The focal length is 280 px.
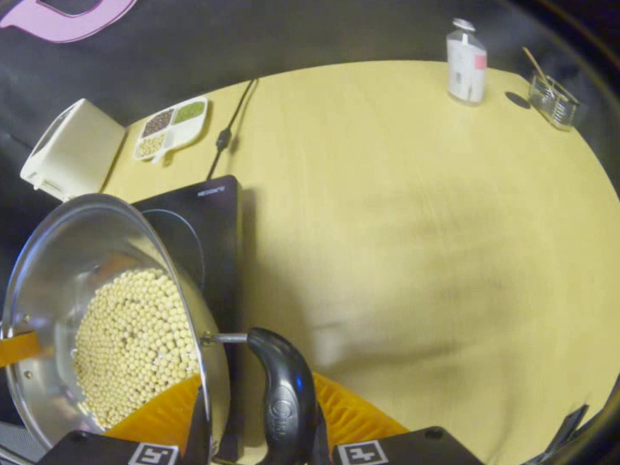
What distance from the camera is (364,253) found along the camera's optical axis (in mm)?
194

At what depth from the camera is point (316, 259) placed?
0.20 metres

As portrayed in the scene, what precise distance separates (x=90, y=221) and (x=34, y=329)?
169mm

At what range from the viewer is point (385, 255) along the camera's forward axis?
0.19 meters

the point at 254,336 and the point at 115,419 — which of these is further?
the point at 115,419

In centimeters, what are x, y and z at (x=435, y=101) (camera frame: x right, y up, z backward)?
(15.1, 17.1, -26.0)

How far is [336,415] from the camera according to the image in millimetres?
85

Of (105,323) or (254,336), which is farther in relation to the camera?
(105,323)

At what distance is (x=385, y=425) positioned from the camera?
0.08 m

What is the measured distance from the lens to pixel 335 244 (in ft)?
0.66

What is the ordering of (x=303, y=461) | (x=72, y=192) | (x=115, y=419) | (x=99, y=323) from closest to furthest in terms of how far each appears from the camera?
(x=303, y=461)
(x=115, y=419)
(x=99, y=323)
(x=72, y=192)

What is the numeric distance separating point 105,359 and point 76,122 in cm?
39.1

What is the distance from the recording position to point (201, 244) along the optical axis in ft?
0.65

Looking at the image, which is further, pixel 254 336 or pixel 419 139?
pixel 419 139

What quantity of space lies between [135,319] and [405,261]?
0.724ft

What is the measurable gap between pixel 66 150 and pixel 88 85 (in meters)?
0.20

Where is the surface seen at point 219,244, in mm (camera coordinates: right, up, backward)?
(-66, -9, -196)

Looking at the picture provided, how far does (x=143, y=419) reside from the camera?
6.5 cm

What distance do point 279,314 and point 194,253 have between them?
0.275 feet

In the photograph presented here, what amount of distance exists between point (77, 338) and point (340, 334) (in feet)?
0.87

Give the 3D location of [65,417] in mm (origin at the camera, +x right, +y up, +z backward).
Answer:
(-239, -213, -130)

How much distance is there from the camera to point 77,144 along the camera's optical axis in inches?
11.24

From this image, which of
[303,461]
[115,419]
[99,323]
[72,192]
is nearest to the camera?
[303,461]
